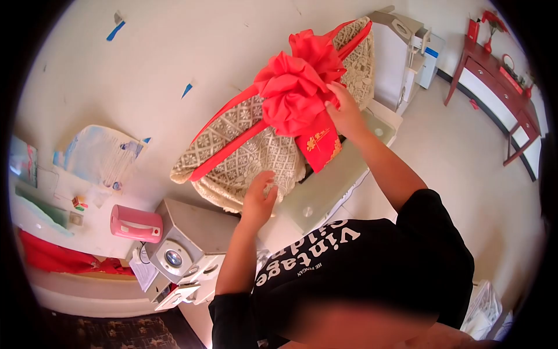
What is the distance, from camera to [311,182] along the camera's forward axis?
37.76 inches

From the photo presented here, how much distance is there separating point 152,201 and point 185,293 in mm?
500

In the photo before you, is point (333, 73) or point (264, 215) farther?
point (333, 73)

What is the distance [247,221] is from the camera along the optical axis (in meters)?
0.360

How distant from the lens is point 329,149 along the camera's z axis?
34.61 inches

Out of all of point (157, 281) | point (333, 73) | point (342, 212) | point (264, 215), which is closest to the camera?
point (264, 215)

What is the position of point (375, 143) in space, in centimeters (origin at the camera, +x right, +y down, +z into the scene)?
(19.7, -7.1, 33.0)

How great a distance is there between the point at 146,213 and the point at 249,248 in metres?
0.534

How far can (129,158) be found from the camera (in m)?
0.507

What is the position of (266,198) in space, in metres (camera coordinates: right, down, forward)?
(-0.031, 0.044, 0.377)

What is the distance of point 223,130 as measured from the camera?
0.485 m

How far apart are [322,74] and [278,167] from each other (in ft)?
1.491

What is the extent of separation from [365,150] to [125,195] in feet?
2.988

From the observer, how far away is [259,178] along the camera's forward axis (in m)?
0.378

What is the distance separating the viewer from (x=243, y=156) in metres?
0.624

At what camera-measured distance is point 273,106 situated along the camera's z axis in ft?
1.387

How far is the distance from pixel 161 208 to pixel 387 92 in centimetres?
166.5

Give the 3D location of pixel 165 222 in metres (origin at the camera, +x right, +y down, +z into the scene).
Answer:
(-0.491, 0.189, 0.626)

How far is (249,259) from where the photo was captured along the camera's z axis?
1.219ft

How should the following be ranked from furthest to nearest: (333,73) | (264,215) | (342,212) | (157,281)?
(342,212) → (157,281) → (333,73) → (264,215)

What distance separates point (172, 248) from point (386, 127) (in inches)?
50.79

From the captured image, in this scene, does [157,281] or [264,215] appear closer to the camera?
[264,215]
